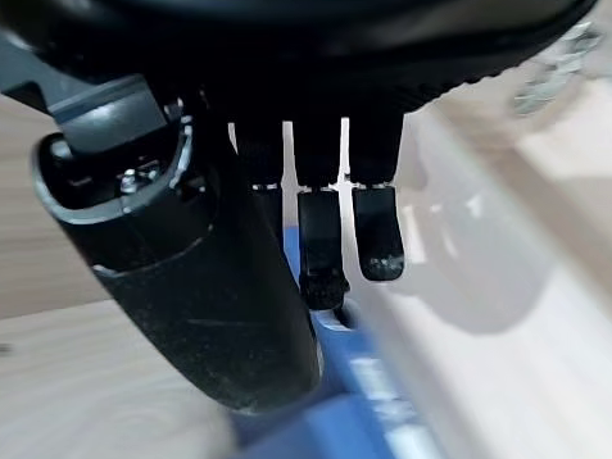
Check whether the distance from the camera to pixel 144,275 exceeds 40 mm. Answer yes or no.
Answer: yes
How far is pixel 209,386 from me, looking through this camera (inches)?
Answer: 3.6 in
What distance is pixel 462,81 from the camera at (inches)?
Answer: 2.7 in
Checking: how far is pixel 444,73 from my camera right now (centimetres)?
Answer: 6.3 cm
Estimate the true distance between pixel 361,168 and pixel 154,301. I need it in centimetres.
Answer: 9.3 cm
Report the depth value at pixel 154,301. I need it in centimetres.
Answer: 6.7 cm
